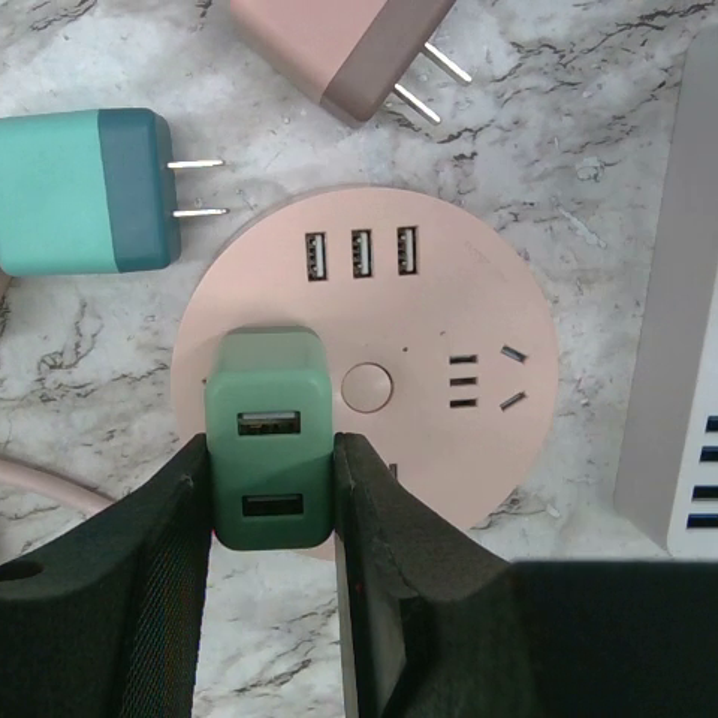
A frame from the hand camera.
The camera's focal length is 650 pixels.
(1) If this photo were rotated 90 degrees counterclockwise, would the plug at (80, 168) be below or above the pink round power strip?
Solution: Below
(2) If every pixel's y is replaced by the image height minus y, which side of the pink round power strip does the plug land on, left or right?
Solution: Left
